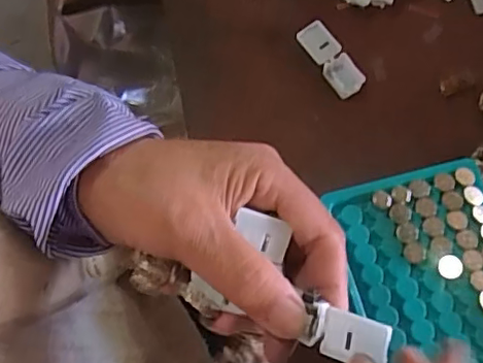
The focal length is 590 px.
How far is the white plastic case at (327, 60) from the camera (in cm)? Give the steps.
Endpoints: (305, 26), (357, 93)
Physical span: about 5.8 cm
Span in the image = sqrt((357 - 305)^2 + (93 - 26)^2) = 85 px
Distance = focal length * physical span / span in the image = 590 * 5.8 / 85 = 40.3 cm
